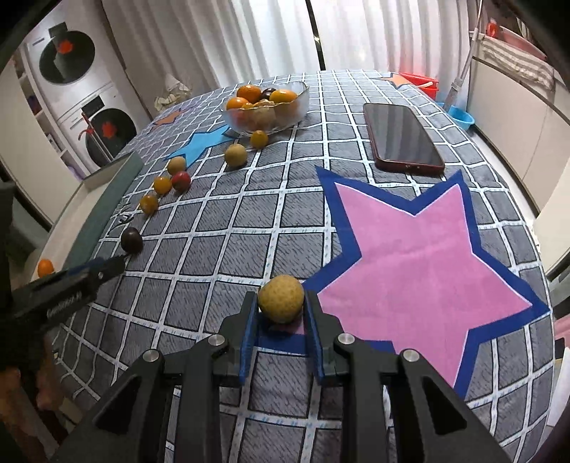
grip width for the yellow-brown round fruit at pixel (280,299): 0.025 meters
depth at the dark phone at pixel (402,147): 0.185 meters
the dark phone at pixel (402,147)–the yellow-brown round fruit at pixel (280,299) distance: 0.196 meters
